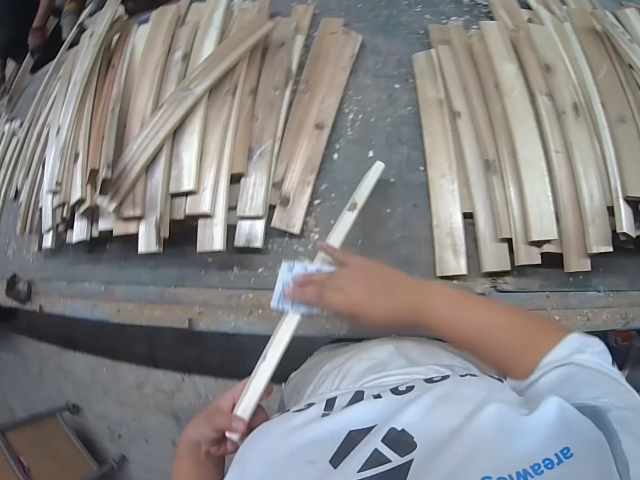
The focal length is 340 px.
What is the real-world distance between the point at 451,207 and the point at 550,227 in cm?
16.6

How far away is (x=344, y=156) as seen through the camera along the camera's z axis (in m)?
0.598

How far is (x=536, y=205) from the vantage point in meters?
0.444

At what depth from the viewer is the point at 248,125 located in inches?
22.31

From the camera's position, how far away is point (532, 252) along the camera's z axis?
0.454 metres

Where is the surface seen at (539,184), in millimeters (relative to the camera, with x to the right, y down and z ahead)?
(340, -97, 446)

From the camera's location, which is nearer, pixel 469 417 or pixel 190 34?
pixel 469 417

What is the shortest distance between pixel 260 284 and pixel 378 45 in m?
0.552

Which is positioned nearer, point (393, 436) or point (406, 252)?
point (393, 436)

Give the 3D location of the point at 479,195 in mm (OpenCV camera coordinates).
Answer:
(258, -79, 507)

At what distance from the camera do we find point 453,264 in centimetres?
49.9

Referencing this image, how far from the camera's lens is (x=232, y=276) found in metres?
0.586

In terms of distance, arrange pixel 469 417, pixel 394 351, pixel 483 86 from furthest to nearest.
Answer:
1. pixel 483 86
2. pixel 394 351
3. pixel 469 417

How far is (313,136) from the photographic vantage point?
57.9 cm

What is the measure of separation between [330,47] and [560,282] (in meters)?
0.638

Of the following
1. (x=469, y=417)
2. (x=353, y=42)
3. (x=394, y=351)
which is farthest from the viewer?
(x=353, y=42)

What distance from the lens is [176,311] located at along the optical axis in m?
0.593

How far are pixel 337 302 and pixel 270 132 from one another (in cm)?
35.1

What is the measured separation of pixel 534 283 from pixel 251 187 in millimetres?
510

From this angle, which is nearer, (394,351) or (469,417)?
(469,417)

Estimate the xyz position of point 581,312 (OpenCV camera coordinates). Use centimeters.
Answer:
(47.3, 12.2, 47.0)

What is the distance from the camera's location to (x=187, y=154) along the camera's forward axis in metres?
0.512

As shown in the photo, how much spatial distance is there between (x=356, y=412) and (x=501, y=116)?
0.516 m
